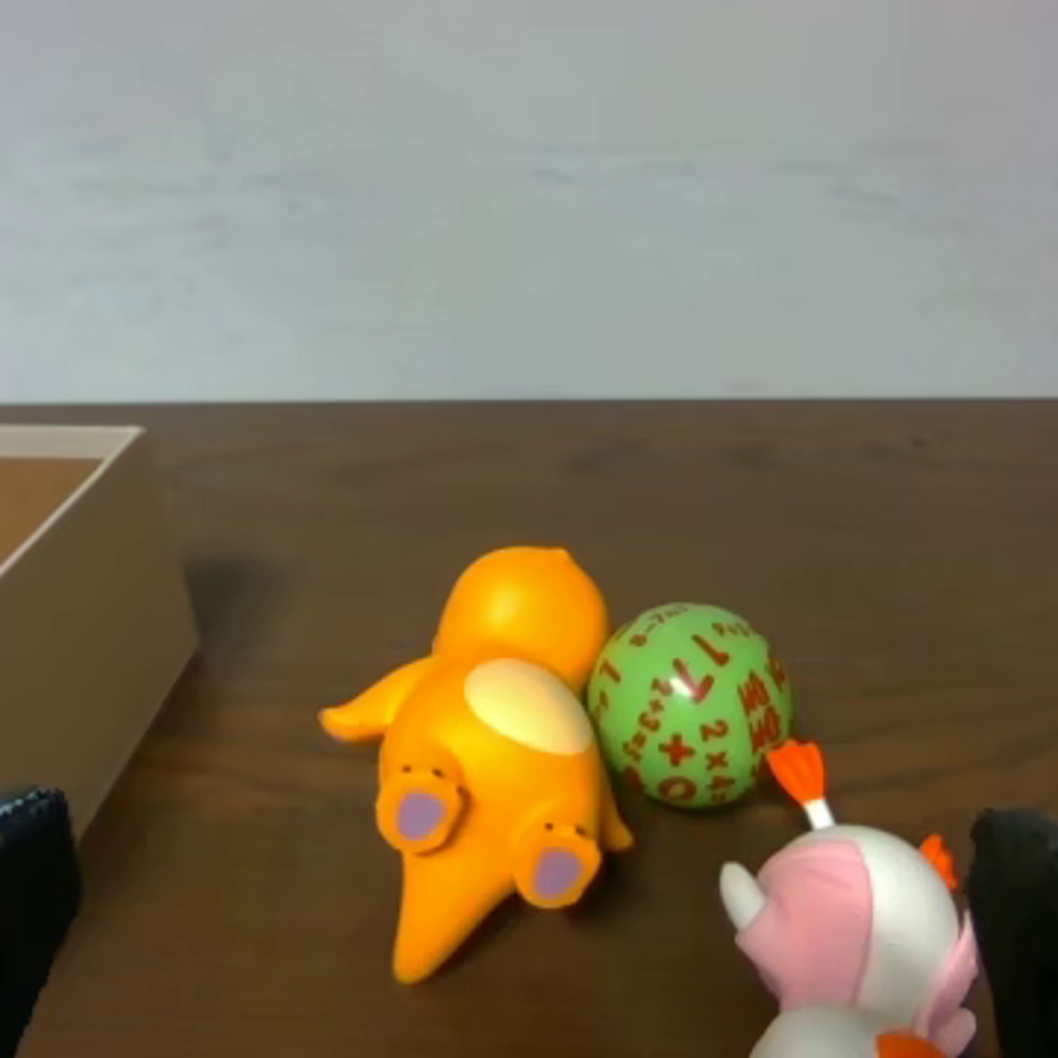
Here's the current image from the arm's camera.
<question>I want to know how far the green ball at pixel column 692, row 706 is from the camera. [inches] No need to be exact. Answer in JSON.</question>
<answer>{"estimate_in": 11}</answer>
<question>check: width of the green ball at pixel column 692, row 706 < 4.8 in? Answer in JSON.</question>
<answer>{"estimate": true}</answer>
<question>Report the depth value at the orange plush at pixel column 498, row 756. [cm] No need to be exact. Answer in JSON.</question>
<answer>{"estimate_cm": 24}</answer>
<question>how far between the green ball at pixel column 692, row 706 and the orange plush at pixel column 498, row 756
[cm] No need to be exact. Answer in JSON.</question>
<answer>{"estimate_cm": 7}</answer>
